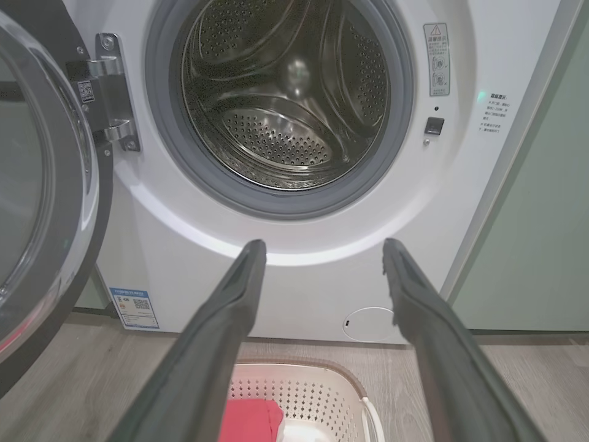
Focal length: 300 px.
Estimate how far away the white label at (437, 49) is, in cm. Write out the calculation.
Real size ≈ 8.0 cm
Endpoints: (435, 23), (442, 95)
Apparent size = √((442 - 435)² + (95 - 23)²) = 72 px
Distance = focal length · real size / apparent size = 300 · 8.0 / 72 = 33.3 cm
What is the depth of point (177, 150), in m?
0.410
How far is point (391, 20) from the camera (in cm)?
33.1
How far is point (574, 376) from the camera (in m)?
0.660
